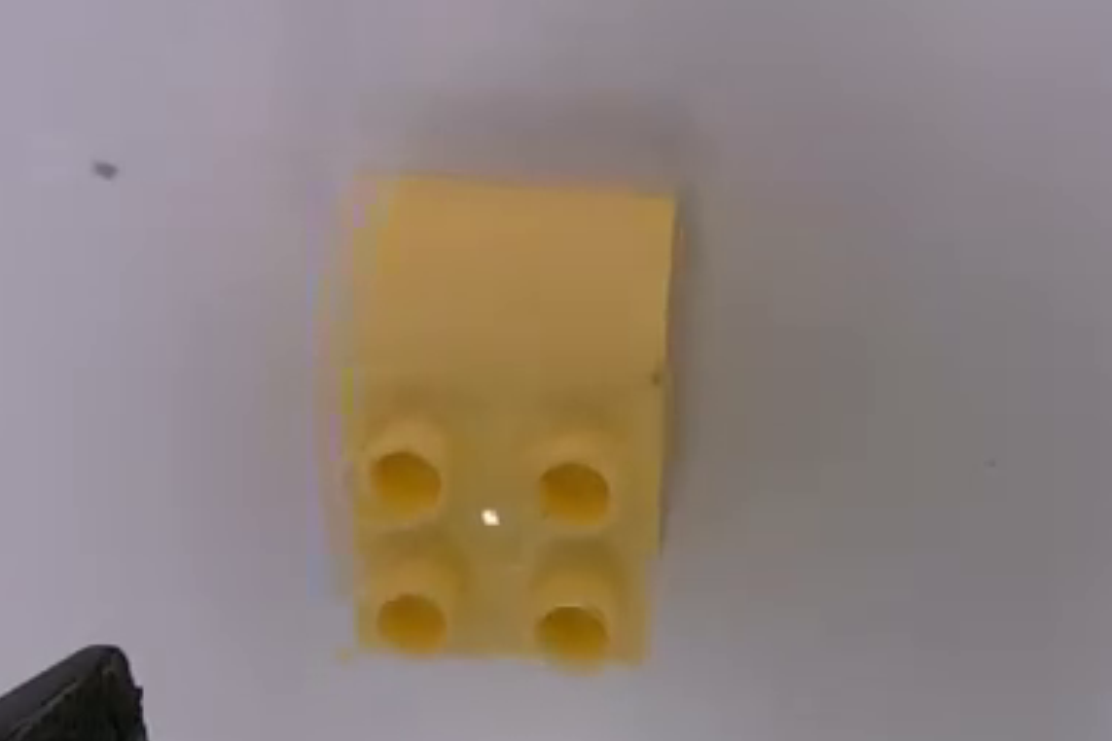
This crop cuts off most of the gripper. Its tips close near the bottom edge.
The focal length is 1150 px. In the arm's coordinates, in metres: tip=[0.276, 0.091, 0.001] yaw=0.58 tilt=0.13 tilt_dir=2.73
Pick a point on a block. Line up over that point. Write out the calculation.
Block: at (506, 421)
Where the gripper would land: (659, 579)
Gap right in the image ≈ -0.015 m
Gap up in the image ≈ 0.017 m
Image right, in the arm's axes = (cos(yaw), sin(yaw)) = (cos(0.58), sin(0.58)) = (0.836, 0.548)
Image up, in the arm's axes = (-sin(yaw), cos(yaw)) = (-0.548, 0.836)
Move = gap right × image right + gap up × image up = -0.015 × (0.836, 0.548) + 0.017 × (-0.548, 0.836) = (-0.022, 0.006) m
New position = tip + move = (0.276, 0.091) + (-0.022, 0.006) = (0.254, 0.097) m
Length of the move = √((-0.022)² + 0.006²) = 0.023 m
Lined up before the move (within 0.02 m)? 0.023 ≥ 0.02, so no
